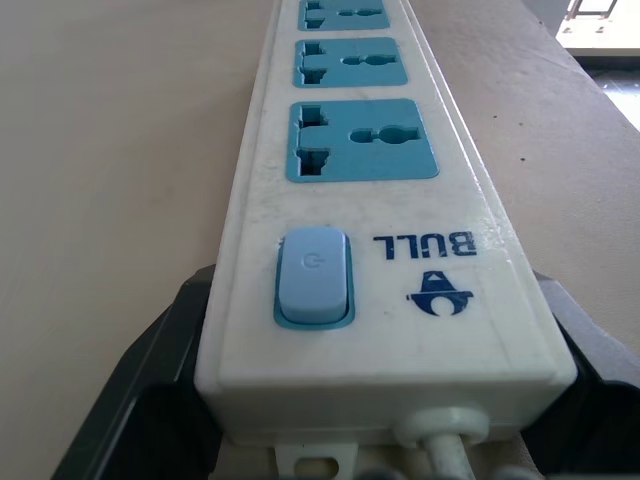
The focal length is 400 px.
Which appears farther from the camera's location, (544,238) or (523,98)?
(523,98)

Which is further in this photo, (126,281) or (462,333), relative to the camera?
(126,281)

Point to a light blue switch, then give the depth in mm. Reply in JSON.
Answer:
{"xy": [313, 276], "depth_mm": 63}

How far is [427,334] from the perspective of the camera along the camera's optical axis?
0.198 feet

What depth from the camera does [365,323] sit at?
2.41 inches

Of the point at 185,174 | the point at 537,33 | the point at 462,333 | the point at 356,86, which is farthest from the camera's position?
the point at 537,33

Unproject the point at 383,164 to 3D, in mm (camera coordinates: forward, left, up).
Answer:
(86, -14, 17)

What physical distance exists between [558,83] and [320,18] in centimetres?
12.3

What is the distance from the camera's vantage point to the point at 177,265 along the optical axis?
11.3cm

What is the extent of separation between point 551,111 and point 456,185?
0.125m

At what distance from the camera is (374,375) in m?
0.056

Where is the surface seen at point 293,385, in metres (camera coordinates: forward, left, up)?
(0.057, 0.004, -0.021)

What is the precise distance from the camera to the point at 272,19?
146mm

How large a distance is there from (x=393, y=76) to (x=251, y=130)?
1.73 inches

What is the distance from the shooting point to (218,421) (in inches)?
2.62

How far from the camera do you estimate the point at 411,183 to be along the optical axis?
81 millimetres

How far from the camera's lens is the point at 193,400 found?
0.061 metres
